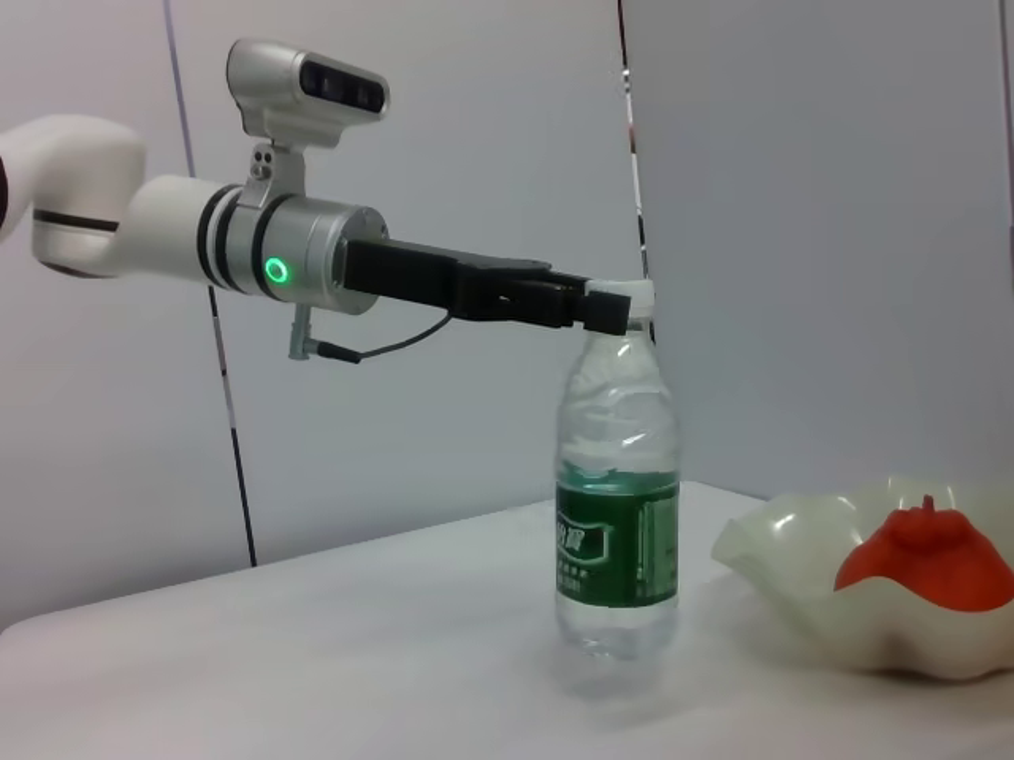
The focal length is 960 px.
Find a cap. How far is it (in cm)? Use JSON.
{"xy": [639, 292], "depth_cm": 45.2}
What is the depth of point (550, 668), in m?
0.53
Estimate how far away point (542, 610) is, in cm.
62.5
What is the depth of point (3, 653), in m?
0.67
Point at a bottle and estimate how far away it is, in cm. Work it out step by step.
Position in the image: (618, 455)
Opposite edges: (617, 282), (617, 657)
Apparent span = 657 - 282 = 375 px
Actual span ~ 18.0 cm
Depth = focal length * actual span / apparent span = 960 * 18.0 / 375 = 46.1 cm
